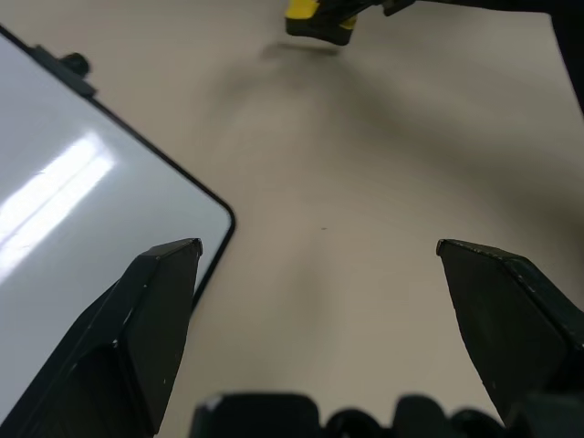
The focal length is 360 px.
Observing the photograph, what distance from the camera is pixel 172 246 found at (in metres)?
0.094

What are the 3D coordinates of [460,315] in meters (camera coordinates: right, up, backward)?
(0.043, -0.024, -0.091)

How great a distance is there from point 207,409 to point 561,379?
0.059 m

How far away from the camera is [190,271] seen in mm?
97

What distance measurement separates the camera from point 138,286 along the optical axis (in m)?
0.068

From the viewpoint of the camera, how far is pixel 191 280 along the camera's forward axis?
97mm

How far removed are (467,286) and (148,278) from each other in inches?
2.90

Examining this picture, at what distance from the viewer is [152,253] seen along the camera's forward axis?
3.20 inches

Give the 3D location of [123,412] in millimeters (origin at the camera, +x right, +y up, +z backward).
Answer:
(-30, -34, -63)

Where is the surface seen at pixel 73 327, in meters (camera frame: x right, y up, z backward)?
(-0.038, -0.019, -0.062)

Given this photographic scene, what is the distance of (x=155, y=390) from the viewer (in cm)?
6.9

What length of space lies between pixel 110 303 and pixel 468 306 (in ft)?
0.259

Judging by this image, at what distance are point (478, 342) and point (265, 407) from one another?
0.176 ft

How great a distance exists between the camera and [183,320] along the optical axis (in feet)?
0.286

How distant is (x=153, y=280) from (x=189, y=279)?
0.084 ft

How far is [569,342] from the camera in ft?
0.192

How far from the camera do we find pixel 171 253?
0.270 feet
